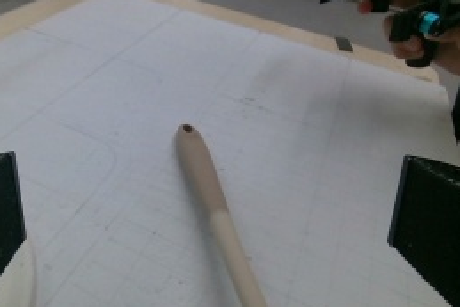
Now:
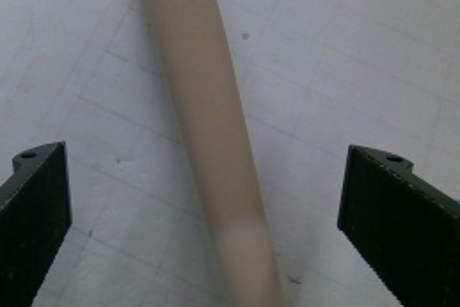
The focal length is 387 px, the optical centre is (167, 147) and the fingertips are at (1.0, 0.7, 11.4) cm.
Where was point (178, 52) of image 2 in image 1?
[194, 165]
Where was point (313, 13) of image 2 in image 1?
[252, 163]
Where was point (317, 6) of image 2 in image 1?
[254, 161]
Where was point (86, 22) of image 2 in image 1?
[153, 159]
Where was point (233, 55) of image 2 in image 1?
[218, 175]
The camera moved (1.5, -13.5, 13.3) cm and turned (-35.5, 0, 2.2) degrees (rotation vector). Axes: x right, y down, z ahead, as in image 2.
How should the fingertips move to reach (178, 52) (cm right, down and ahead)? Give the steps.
In image 1: (194, 165)
Lens distortion: small
Corrected for the turn = (194, 165) rotated by (35.5, 0, -2.2) degrees = (195, -104)
Parallax in y = -104 − 52 = -156 px
Pixels from centre = -104 − 147 = -251 px
Depth = (focal length × move down − pixels from centre × move ahead) ÷ parallax = (387 × (-13.5) − (-251) × 13.3) ÷ (-156) = (-5224.5 − (-3338.3)) ÷ (-156) = -1886.2 ÷ (-156) = 12.1 cm
Right of the camera = (x − centre x) × depth ÷ focal length = (178 − 167) × 12.1 ÷ 387 = 0.3 cm
Down from the camera = (y − centre y) × depth ÷ focal length = (52 − 147) × 12.1 ÷ 387 = -3.0 cm
From the fingertips = (right, down, depth) − fingertips = (0.3, -3.0, 12.1) − (1.0, 0.7, 11.4) = (-0.7, -3.7, 0.7) cm
Would closing now pinch that exact spot? no
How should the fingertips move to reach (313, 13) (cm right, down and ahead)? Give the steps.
In image 1: (252, 163)
Lens distortion: small
Corrected for the turn = (252, 163) rotated by (35.5, 0, -2.2) degrees = (264, -110)
Parallax in y = -110 − 13 = -123 px
Pixels from centre = -110 − 147 = -257 px
Depth = (focal length × move down − pixels from centre × move ahead) ÷ parallax = (387 × (-13.5) − (-257) × 13.3) ÷ (-123) = (-5224.5 − (-3418.1)) ÷ (-123) = -1806.4 ÷ (-123) = 14.7 cm
Right of the camera = (x − centre x) × depth ÷ focal length = (313 − 167) × 14.7 ÷ 387 = 5.5 cm
Down from the camera = (y − centre y) × depth ÷ focal length = (13 − 147) × 14.7 ÷ 387 = -5.1 cm
From the fingertips = (right, down, depth) − fingertips = (5.5, -5.1, 14.7) − (1.0, 0.7, 11.4) = (4.5, -5.8, 3.3) cm
Would closing now pinch that exact spot? no
